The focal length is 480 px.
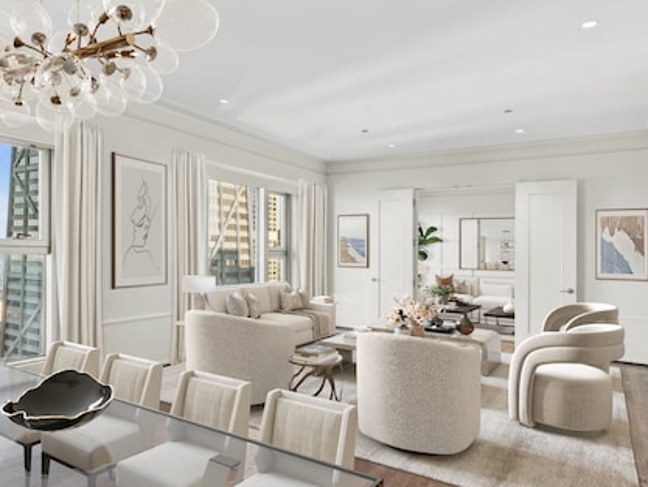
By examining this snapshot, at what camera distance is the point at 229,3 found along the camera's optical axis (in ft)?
10.2

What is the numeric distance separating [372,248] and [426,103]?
11.1ft

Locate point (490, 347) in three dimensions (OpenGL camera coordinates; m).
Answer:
(1.87, -1.19, -5.57)

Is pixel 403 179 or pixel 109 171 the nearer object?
pixel 109 171

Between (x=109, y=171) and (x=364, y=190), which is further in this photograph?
(x=364, y=190)

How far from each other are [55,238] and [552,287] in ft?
20.2

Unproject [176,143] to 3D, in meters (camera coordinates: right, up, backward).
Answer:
(-1.76, 1.17, -5.64)

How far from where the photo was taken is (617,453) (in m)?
3.34

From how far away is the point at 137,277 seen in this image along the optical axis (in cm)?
504

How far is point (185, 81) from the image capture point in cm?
457

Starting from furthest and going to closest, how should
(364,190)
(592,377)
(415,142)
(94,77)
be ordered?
(364,190) > (415,142) > (592,377) > (94,77)

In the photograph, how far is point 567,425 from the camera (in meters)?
3.62

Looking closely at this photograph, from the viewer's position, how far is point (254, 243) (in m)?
7.64

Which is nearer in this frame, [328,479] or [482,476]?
[328,479]

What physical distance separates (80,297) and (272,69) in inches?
108

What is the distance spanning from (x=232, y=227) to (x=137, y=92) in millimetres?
4968

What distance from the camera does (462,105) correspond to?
5380mm

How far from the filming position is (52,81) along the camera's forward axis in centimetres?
183

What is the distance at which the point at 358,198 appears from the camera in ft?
27.8

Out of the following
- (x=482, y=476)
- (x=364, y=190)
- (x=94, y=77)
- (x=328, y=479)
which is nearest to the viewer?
(x=328, y=479)

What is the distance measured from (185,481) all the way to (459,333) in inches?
170

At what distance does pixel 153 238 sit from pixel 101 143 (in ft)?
3.74

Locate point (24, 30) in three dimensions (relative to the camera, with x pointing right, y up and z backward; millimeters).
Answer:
(-1230, 869, -1922)
